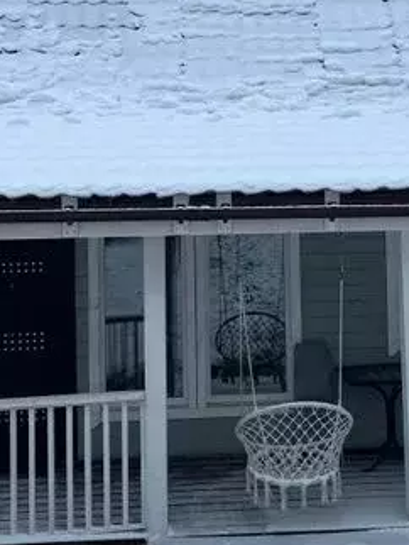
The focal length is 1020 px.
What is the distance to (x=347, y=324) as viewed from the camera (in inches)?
356

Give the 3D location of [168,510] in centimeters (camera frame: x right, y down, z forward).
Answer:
(-25, 169, 754)

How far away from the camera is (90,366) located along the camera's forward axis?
29.0 ft

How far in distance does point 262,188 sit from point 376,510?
259 centimetres

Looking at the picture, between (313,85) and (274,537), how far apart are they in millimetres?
3441

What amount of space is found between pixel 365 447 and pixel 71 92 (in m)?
3.92

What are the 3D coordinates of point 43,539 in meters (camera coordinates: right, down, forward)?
(-1.08, 1.78, 7.17)

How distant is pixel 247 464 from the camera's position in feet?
26.2

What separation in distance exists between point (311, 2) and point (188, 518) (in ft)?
14.7

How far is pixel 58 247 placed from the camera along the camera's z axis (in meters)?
8.86

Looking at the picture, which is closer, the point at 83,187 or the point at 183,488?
the point at 83,187

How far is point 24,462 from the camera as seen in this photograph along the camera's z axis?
8.73 m

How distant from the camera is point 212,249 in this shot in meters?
8.84

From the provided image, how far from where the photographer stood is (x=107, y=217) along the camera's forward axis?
653cm

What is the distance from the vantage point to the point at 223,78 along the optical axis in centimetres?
821

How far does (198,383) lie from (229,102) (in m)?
2.48

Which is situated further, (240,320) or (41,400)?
(240,320)

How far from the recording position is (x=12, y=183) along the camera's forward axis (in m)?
6.53

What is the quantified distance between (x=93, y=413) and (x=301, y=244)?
229cm

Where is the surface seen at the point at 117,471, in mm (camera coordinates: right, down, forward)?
(-715, 1632, 8712)
